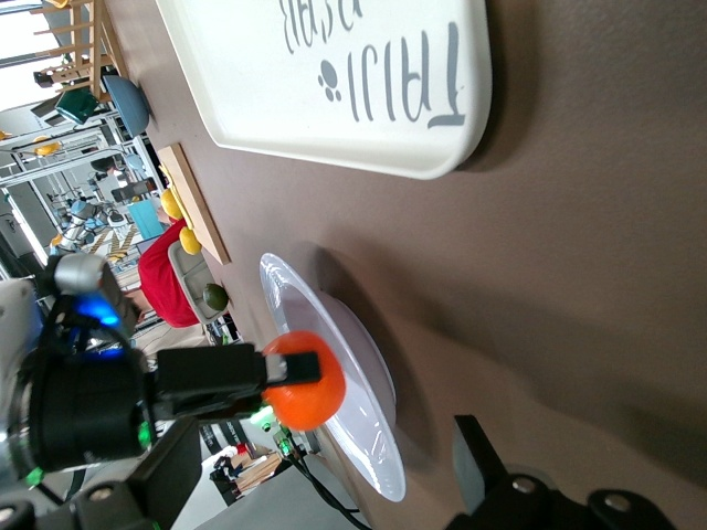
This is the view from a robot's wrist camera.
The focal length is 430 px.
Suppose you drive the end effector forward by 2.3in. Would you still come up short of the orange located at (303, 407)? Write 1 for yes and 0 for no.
1
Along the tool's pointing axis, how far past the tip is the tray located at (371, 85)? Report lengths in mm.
The tray located at (371, 85): 27mm.
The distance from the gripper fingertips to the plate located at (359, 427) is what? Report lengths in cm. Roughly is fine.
23cm in a straight line.
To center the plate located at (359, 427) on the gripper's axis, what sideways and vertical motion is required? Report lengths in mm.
The gripper should go 16mm right and 109mm down.
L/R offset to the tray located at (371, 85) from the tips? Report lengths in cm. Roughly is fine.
It's 2cm right.
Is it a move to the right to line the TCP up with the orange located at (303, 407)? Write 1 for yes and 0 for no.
0
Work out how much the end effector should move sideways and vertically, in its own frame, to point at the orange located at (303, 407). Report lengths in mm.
Shift 24mm left and 51mm down.
